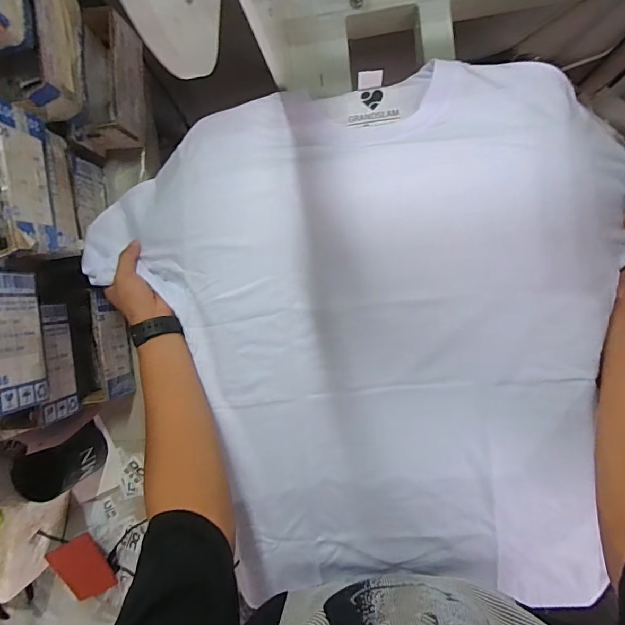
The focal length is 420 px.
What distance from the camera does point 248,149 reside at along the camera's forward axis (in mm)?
477

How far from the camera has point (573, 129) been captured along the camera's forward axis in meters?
0.440

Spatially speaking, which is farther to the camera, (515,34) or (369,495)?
(515,34)

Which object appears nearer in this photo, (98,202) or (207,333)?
(207,333)

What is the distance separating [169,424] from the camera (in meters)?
0.422

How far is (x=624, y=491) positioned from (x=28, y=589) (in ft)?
2.825

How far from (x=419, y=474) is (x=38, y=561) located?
59.6cm

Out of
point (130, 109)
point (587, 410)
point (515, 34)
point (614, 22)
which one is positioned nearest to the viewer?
point (587, 410)

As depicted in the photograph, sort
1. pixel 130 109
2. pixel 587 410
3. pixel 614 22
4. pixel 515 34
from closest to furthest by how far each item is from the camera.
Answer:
pixel 587 410 → pixel 130 109 → pixel 614 22 → pixel 515 34

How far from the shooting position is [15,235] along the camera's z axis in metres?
0.413

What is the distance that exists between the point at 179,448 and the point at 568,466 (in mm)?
410

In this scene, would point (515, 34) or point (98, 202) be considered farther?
point (515, 34)

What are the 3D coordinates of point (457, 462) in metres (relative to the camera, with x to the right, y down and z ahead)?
(0.159, 0.165, 0.457)

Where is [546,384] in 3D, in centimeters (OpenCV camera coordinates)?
(24.8, 7.6, 44.1)

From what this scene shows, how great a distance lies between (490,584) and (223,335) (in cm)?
41.4

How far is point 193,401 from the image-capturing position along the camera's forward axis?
441mm

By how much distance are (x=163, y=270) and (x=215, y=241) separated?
87 millimetres

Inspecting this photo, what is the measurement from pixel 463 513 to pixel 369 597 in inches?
6.21

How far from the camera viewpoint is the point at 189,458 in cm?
41.1

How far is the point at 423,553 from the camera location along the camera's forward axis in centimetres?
47.0

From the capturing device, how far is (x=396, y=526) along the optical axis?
46.8 centimetres

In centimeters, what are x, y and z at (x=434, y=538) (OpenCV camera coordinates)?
(13.7, 25.4, 46.7)

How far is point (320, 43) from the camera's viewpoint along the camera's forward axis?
1.849 feet
